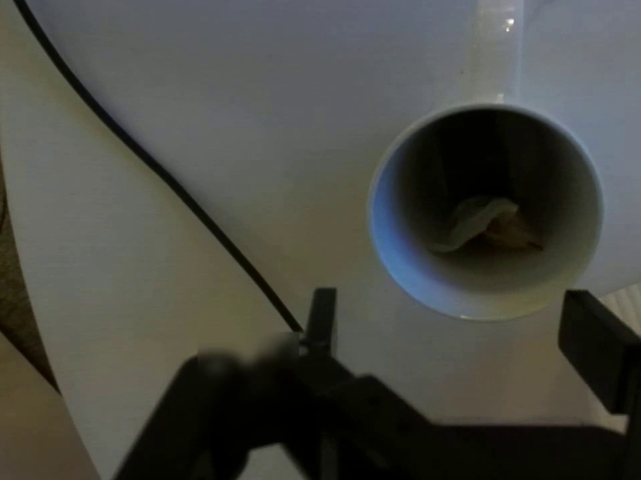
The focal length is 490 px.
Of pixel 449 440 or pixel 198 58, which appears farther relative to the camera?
pixel 198 58

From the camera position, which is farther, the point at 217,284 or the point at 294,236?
the point at 217,284

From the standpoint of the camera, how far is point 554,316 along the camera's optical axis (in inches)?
11.19

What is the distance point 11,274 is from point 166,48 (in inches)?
55.03

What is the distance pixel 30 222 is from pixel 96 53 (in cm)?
14.3

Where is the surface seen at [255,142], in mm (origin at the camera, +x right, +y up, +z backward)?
(-39, 60, -304)

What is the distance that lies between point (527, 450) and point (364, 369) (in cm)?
26.6

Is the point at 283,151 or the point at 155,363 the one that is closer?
the point at 283,151

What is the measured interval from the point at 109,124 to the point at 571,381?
33.5cm

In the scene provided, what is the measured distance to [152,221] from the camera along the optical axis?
35.1cm

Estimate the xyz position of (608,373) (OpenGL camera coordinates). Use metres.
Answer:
(0.078, -0.036, -0.127)

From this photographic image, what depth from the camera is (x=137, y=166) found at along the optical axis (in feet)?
1.102

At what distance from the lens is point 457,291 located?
198 millimetres

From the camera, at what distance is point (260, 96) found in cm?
29.2

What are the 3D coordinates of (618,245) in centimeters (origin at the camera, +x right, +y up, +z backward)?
(16.4, -0.3, -25.7)

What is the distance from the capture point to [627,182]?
243 mm

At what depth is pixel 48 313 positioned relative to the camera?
41.5 cm

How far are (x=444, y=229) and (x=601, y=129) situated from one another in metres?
0.094

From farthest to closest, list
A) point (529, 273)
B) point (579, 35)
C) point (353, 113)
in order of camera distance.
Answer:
point (353, 113) > point (579, 35) > point (529, 273)

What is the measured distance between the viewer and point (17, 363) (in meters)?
1.497

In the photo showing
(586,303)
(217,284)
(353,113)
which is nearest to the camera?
(586,303)

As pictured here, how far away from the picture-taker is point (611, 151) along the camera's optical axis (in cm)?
24.0

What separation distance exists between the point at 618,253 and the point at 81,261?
1.196ft
